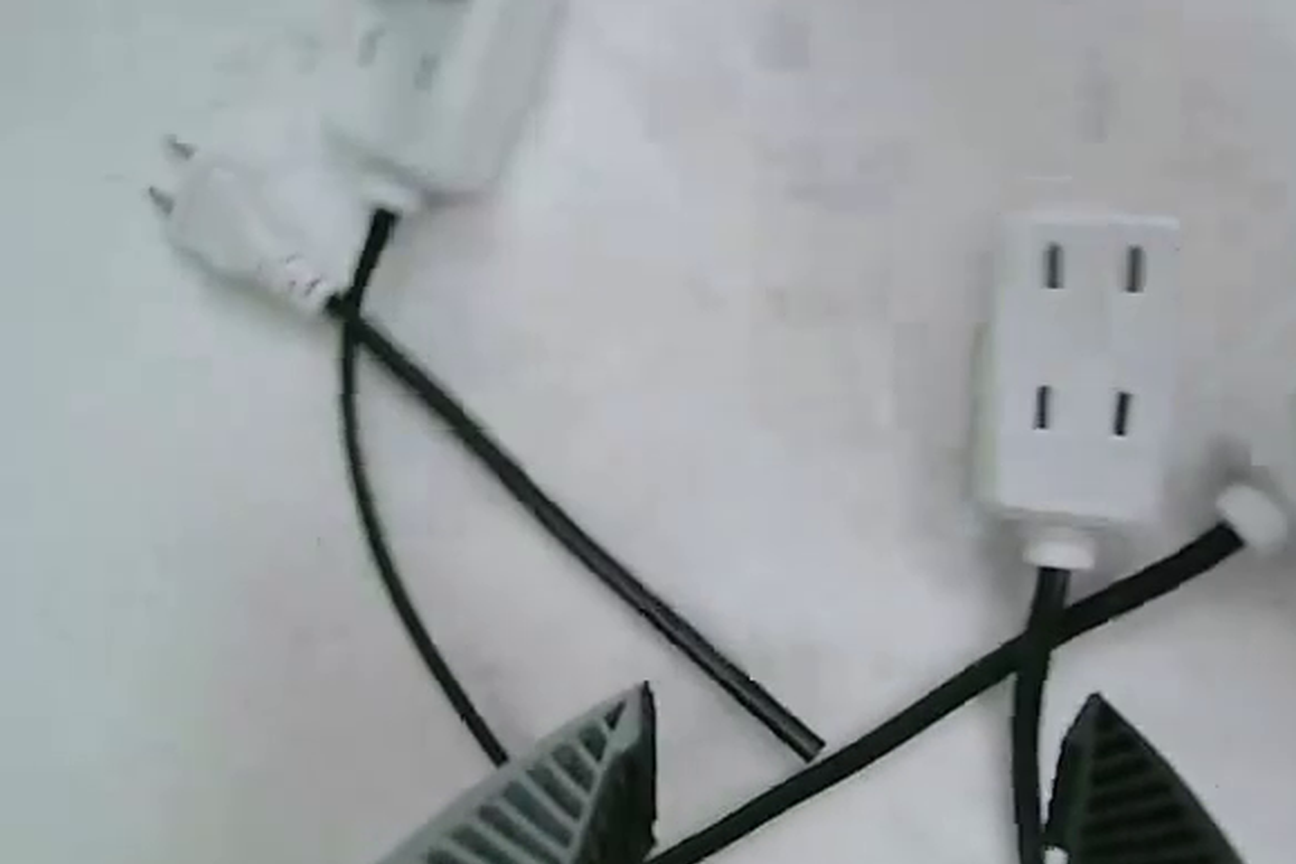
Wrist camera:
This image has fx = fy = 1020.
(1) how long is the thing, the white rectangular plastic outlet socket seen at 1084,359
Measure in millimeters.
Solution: Maybe 48 mm.
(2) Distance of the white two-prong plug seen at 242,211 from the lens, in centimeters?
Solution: Looks like 18.9 cm.
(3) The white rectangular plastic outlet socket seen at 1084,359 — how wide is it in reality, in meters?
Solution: I'd put it at 0.029 m.
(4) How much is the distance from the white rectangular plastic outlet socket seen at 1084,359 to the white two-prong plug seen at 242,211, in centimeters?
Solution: roughly 15.0 cm
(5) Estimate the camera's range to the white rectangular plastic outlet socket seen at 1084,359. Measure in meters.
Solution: Estimated at 0.159 m.
